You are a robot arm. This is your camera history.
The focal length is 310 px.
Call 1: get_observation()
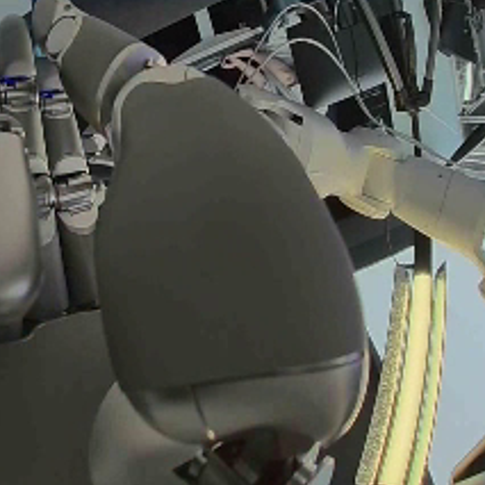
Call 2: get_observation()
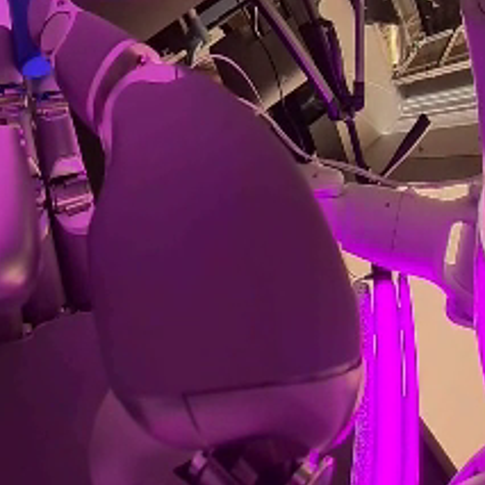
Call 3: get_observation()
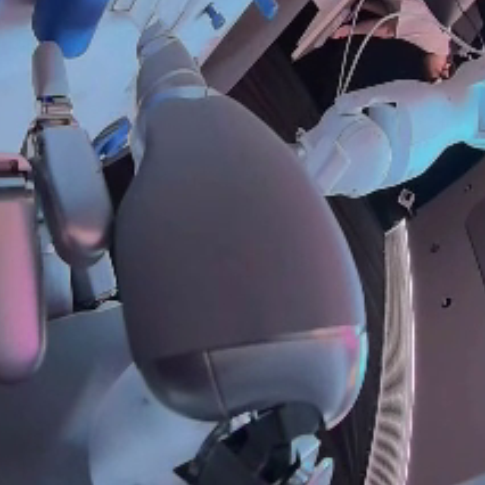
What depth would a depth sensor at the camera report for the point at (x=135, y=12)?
157 millimeters

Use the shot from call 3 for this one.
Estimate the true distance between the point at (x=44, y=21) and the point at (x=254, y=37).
510 millimeters

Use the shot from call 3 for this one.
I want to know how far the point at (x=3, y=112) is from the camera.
148 millimeters

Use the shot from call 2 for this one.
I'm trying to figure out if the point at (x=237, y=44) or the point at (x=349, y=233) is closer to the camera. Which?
the point at (x=349, y=233)

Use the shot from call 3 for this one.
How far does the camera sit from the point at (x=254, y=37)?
535 millimeters

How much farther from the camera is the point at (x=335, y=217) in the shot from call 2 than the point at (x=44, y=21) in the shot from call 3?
380 millimeters

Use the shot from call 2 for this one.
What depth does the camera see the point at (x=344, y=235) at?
473 millimeters

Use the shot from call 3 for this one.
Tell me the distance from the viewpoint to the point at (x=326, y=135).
409 millimeters

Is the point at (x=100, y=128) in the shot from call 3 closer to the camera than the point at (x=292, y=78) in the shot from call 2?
yes

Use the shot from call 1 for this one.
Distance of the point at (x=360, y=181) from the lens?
494 millimeters

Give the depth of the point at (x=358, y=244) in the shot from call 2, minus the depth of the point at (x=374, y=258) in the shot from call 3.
-2260 millimeters

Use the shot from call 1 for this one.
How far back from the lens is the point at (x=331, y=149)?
410 millimeters

